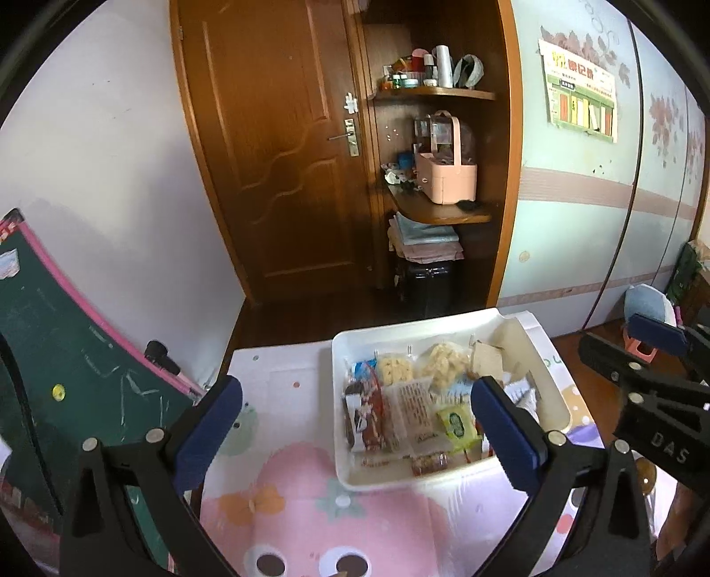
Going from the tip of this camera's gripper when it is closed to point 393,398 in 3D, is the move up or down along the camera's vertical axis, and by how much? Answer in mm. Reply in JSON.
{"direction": "down", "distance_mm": 99}

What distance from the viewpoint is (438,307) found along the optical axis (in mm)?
1284

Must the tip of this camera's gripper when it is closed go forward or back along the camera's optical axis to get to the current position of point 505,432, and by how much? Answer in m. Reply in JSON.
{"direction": "back", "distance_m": 0.055}

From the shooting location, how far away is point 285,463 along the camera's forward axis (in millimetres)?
351

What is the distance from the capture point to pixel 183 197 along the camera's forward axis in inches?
40.07

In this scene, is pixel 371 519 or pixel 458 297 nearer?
pixel 371 519

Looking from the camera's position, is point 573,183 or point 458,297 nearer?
point 573,183

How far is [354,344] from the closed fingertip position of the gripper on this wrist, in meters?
0.31

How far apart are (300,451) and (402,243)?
95.6cm

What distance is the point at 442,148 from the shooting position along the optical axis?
0.90 m

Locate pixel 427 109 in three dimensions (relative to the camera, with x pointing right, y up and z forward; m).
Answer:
(0.349, 0.893, 1.014)

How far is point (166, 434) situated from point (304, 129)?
1343 mm

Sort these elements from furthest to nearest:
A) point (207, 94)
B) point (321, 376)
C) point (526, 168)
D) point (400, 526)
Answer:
point (207, 94), point (526, 168), point (321, 376), point (400, 526)

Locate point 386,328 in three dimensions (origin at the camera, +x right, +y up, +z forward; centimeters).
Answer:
(5.3, -4.4, 42.6)

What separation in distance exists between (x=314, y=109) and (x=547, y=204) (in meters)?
1.05

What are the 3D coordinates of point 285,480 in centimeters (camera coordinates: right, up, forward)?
(-9.9, -26.5, 32.9)

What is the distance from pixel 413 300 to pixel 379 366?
879mm

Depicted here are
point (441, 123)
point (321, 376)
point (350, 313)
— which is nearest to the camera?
point (321, 376)

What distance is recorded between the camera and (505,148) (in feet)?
2.00

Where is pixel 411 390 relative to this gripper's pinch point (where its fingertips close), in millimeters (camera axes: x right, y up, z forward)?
(81, -89, 226)

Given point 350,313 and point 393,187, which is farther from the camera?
point 350,313

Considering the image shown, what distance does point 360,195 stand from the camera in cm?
132.1

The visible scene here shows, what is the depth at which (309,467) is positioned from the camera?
1.134 ft

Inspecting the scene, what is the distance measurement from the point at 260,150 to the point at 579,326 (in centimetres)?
195.8

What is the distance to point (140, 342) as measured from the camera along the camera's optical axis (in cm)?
72.0

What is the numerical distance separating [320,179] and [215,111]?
671mm

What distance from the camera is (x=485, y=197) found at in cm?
80.7
